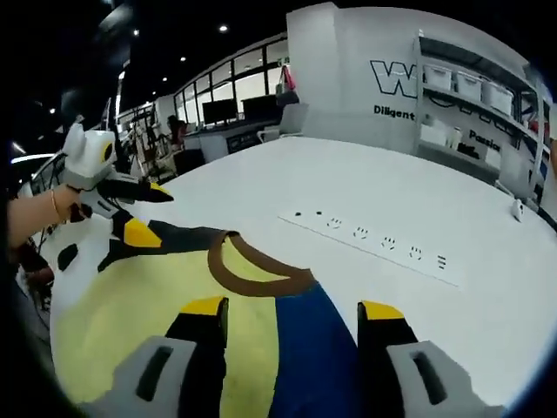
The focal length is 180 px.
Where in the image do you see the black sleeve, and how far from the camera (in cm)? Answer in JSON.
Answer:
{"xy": [187, 235], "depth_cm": 25.6}

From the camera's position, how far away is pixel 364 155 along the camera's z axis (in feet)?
1.890

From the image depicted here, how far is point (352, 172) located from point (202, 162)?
2.274m

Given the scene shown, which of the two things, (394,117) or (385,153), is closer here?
(385,153)

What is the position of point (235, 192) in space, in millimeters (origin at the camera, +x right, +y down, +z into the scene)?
(-116, -54, 380)

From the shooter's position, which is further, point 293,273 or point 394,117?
point 394,117

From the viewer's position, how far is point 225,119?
245.5cm

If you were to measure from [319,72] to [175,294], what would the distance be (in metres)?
2.523

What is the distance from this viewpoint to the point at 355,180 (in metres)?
0.393

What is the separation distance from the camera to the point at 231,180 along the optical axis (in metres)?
0.444

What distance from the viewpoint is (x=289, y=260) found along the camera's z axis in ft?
0.704

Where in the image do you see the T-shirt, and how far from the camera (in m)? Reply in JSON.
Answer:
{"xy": [147, 295], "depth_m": 0.162}

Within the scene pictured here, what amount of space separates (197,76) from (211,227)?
18.600 feet

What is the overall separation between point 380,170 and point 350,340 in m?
0.448

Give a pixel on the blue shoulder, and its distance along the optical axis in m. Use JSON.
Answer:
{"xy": [308, 340], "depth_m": 0.128}

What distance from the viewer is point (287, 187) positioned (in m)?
0.382

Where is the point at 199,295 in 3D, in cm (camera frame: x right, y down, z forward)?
(-9.8, 8.5, 17.1)

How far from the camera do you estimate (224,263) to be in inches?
8.18

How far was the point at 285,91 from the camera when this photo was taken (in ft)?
6.461

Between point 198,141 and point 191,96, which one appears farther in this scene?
point 191,96
